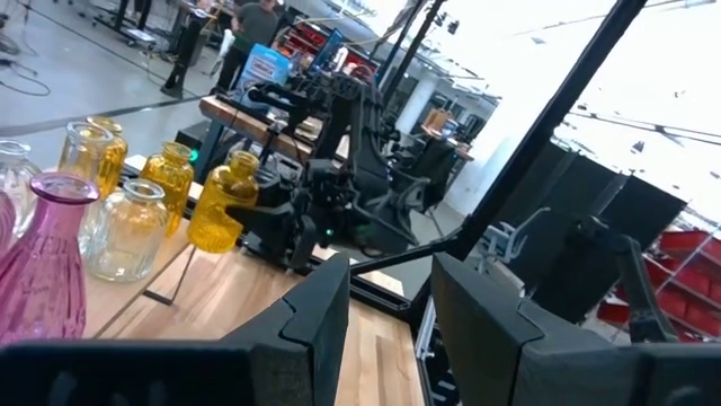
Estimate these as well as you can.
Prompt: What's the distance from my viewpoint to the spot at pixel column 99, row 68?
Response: Around 388.2 cm.

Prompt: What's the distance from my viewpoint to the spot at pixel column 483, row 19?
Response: Around 475.1 cm.

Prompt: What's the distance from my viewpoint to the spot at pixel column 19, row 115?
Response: Around 243.5 cm.

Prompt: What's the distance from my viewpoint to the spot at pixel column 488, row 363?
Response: Around 7.1 cm.

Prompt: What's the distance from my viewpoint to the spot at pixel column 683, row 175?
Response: Around 379.5 cm.

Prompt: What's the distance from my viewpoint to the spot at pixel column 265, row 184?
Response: Around 48.5 cm.

